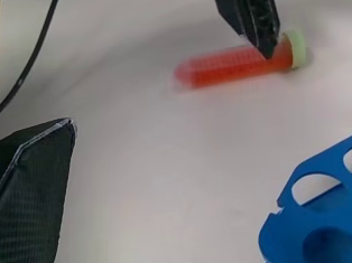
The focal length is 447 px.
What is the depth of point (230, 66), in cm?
36.2
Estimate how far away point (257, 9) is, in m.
0.32
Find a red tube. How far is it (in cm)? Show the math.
Pixel: (233, 65)
Edge pixels: (179, 81), (305, 47)
Size in pixels = sqrt((305 - 179)^2 + (81 - 47)^2) = 131 px
Real size: about 10.7 cm
Depth = focal length * real size / size in pixels = 447 * 10.7 / 131 = 36.5 cm
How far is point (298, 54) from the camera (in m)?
0.36
